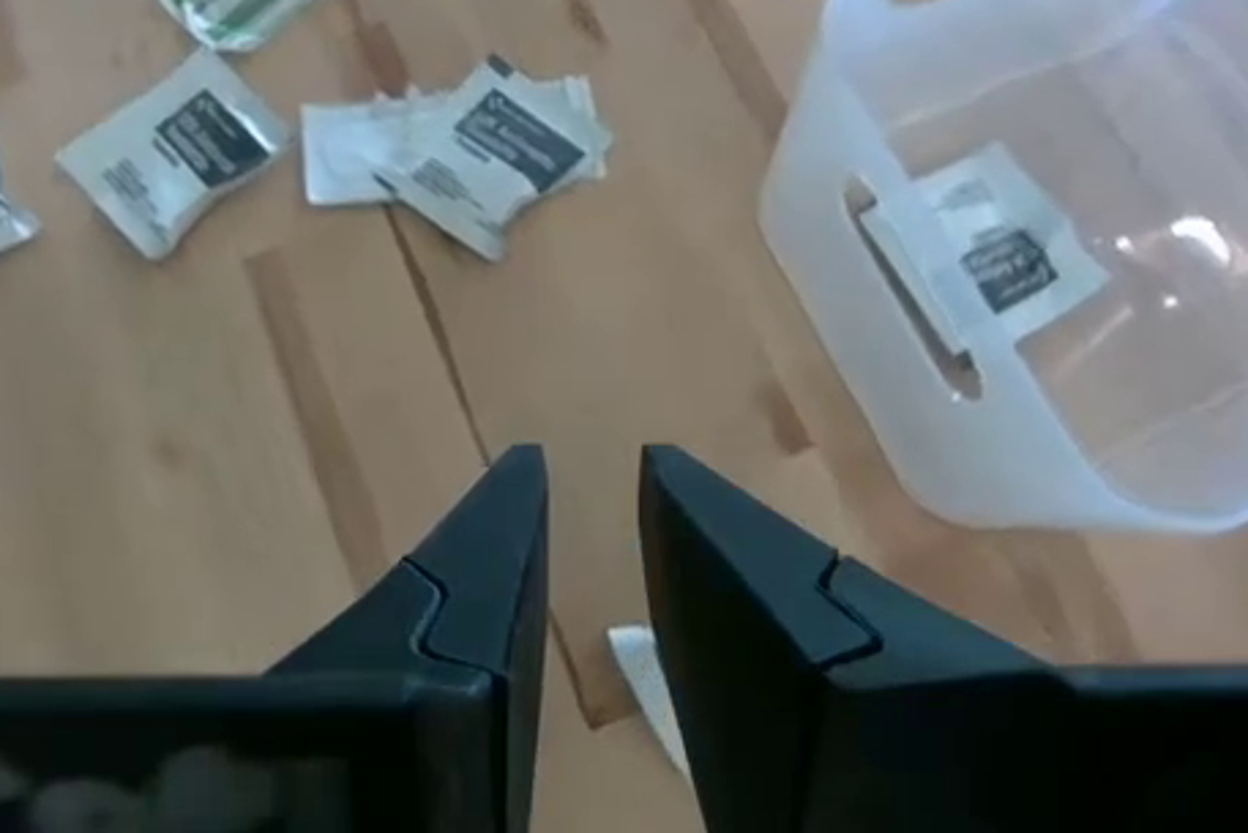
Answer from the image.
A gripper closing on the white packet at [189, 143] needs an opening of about 2 inches.
